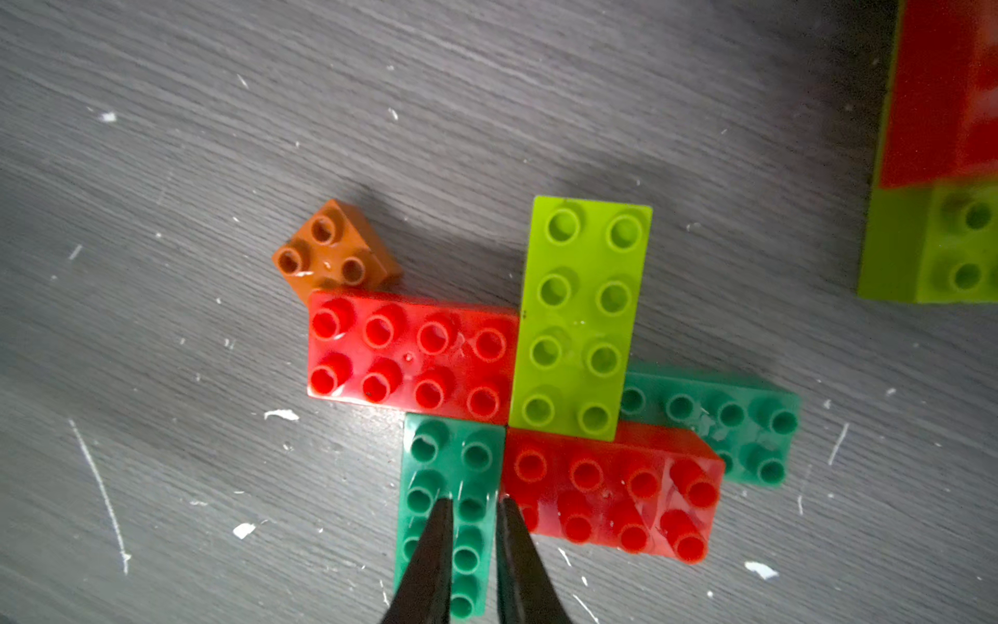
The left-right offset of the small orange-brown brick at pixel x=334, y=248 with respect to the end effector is 5.3 cm to the left.
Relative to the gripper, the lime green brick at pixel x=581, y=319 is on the right.
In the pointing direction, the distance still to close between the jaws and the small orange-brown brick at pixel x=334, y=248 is 5.7 cm.
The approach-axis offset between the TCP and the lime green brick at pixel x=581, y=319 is 2.2 cm.
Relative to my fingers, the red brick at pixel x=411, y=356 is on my left.
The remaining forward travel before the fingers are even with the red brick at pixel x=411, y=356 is 2.8 cm.
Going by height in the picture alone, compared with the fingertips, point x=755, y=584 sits lower.
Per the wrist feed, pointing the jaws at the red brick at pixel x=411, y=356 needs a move up.
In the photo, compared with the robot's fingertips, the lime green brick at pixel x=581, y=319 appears higher.
